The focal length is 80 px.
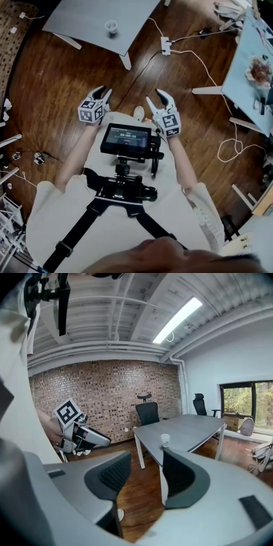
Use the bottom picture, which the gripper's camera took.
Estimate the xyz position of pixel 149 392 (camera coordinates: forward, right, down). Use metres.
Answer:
(2.292, 0.359, -0.492)

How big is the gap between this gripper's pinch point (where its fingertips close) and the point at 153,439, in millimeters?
693

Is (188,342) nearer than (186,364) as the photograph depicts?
Yes

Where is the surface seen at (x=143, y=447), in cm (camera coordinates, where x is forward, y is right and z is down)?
(180.6, 15.5, 89.3)

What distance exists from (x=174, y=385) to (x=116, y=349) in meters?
2.119

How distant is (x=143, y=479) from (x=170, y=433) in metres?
0.840

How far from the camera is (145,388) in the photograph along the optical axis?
7.416 ft

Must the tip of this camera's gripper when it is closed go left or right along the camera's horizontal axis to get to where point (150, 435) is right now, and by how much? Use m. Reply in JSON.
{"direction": "right", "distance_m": 0.132}

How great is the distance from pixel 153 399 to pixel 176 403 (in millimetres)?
903

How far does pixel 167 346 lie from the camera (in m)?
2.275

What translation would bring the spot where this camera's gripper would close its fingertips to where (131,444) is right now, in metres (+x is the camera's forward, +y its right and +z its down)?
(1.973, -0.160, 0.884)

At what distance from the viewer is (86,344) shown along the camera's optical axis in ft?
4.460

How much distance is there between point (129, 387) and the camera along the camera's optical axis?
214.2 centimetres

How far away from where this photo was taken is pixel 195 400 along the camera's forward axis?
151.9 centimetres

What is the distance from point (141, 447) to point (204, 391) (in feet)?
7.499

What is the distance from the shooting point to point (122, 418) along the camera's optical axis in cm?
214.0

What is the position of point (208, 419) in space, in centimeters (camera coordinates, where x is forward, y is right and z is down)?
(88.3, 102.1, 15.6)

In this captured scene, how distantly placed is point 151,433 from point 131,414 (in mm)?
1362

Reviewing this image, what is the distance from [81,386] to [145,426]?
72.69 inches

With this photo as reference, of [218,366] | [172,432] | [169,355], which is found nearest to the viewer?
[172,432]

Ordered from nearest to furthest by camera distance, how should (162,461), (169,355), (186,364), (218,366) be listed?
(162,461) < (218,366) < (169,355) < (186,364)

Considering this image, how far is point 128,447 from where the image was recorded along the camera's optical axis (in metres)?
1.955

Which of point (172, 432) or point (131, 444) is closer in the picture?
point (172, 432)

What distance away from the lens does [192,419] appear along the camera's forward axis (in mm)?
1068

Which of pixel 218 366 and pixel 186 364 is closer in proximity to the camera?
pixel 218 366

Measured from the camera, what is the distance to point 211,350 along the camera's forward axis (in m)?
1.255

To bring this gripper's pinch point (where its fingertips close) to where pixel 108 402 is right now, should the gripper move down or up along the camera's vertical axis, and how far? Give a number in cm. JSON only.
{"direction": "up", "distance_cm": 21.9}
